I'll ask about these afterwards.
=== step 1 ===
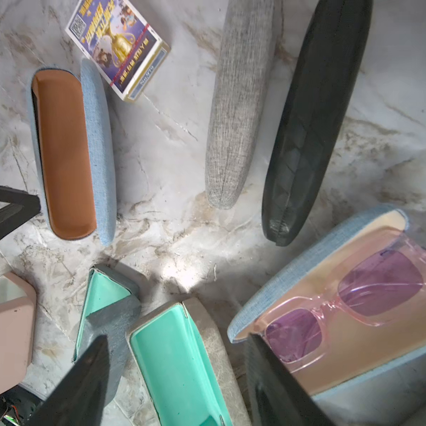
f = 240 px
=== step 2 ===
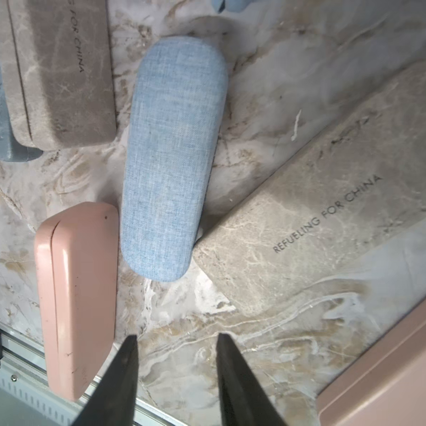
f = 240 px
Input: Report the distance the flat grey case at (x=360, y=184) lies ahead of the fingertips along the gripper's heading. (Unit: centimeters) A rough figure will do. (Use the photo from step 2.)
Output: 6 centimeters.
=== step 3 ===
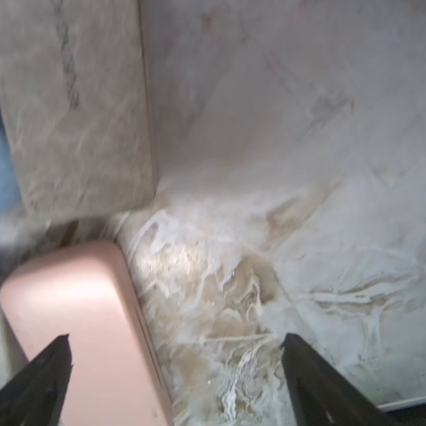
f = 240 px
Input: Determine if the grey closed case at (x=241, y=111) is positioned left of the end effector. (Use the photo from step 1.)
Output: No.
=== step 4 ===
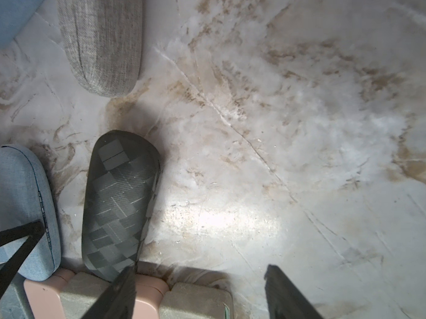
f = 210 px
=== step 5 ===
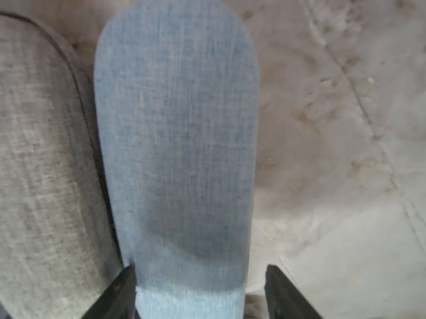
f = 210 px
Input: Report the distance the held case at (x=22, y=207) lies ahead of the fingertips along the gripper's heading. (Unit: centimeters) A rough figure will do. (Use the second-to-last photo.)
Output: 11 centimeters.
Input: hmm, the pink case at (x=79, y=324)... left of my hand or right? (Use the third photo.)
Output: Left.
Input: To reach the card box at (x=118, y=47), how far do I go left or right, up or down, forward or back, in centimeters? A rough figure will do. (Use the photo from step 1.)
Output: Left 6 centimeters, up 12 centimeters and forward 19 centimeters.
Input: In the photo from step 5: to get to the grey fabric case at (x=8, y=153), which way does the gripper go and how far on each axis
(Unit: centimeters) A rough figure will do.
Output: Left 6 centimeters, up 6 centimeters and back 0 centimeters.
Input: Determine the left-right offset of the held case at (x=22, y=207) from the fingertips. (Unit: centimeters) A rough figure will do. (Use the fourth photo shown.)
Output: Left 19 centimeters.
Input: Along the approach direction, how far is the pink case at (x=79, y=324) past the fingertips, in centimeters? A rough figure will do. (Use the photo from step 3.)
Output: 3 centimeters.
